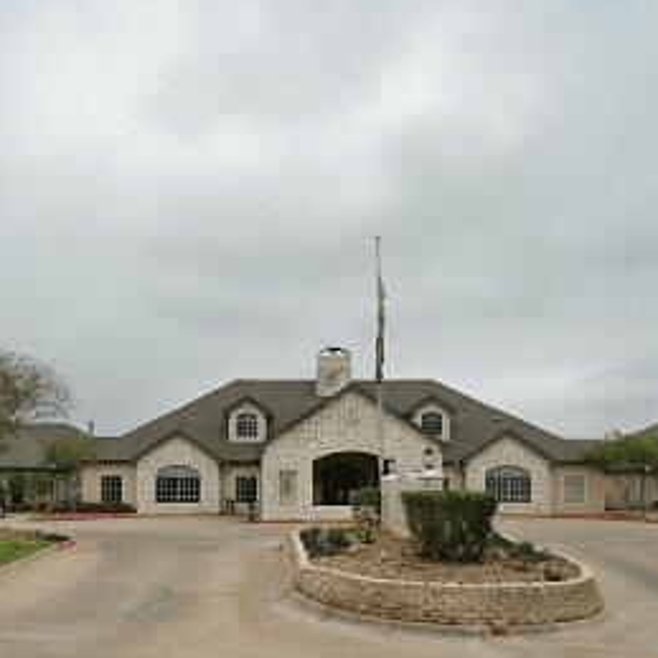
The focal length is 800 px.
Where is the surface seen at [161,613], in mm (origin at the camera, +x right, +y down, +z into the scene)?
(-3035, 5176, 13579)

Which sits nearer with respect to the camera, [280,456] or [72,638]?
[72,638]

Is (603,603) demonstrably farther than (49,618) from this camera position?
Yes

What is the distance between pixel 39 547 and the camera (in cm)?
2292

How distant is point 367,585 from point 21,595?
7.23 m

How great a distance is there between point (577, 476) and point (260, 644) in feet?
122

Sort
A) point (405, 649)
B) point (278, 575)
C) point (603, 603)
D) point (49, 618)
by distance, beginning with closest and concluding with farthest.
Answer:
point (405, 649)
point (49, 618)
point (603, 603)
point (278, 575)

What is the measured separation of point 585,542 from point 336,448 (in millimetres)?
14440

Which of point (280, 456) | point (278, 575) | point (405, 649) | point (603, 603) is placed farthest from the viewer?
point (280, 456)

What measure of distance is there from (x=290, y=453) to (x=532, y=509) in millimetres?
13766

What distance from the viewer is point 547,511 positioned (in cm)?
4270

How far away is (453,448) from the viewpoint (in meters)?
44.2

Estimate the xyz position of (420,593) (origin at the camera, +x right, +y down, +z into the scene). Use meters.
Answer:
(1.52, 4.51, 12.98)

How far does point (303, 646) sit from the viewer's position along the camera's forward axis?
10.9m

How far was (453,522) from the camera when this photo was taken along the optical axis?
16024 mm

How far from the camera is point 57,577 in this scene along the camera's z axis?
58.3 feet

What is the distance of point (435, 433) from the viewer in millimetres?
45176

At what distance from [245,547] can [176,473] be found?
18528mm

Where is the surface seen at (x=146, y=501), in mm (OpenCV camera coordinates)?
(-9807, 9429, 41195)

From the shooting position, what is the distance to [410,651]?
1077cm

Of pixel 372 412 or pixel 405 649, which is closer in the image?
pixel 405 649

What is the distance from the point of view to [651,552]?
24.1 meters

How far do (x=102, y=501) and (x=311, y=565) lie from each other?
3074 centimetres
